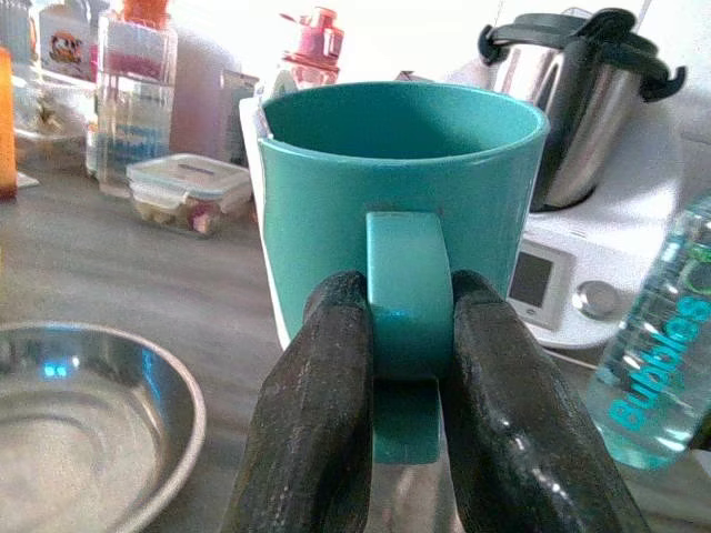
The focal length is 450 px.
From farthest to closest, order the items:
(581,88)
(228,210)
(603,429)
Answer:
(228,210), (581,88), (603,429)

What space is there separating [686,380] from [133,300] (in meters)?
0.399

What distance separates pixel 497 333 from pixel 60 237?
1.560 feet

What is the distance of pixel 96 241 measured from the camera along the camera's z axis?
442 mm

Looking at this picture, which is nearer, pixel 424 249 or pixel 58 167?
pixel 424 249

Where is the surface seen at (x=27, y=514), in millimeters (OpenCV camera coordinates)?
(-137, 107, 188)

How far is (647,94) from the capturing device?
47.1 cm

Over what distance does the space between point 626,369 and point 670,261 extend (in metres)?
0.079

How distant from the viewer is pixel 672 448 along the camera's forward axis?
306 mm

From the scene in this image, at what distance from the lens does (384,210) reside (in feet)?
0.310

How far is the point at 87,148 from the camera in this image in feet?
1.947

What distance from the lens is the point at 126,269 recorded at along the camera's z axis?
0.403m

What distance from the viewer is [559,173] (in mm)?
457

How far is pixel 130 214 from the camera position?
52.2cm

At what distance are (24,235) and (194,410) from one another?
31.2 centimetres

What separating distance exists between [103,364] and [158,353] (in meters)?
0.031

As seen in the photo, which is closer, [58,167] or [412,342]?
[412,342]

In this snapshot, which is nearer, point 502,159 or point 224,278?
point 502,159

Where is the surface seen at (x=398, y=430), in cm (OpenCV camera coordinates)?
(0.8, 3.1, 8.2)

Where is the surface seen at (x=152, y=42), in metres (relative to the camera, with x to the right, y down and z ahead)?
(-0.239, -0.258, 0.532)

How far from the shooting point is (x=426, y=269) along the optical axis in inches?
3.13

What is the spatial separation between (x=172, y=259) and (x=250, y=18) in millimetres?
445

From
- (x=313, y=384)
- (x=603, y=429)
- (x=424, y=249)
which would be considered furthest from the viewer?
(x=603, y=429)
